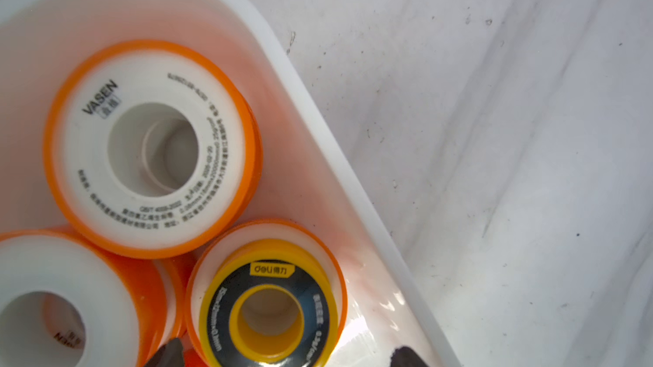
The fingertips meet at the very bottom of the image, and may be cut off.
- For alignment with the black-and-yellow sealing-tape spool located at (258, 278), would you move the gripper left or right?
[1] left
[2] right
- [1] left
- If we only count the gripper's forward direction, how far is the black-and-yellow sealing-tape spool located at (258, 278) from the fingertips?
[1] 3.5 inches
[2] 1.9 inches
[3] 1.1 inches
- [3] 1.1 inches
